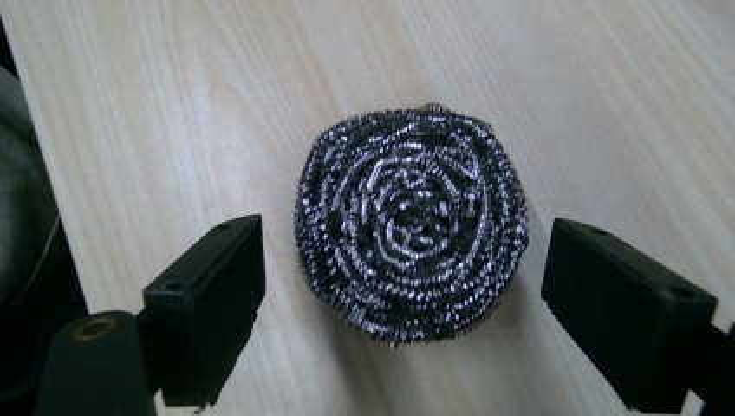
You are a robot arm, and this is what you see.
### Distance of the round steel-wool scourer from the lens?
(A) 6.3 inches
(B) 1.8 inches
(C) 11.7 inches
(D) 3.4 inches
(D)

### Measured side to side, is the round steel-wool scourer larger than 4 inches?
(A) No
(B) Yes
(A)

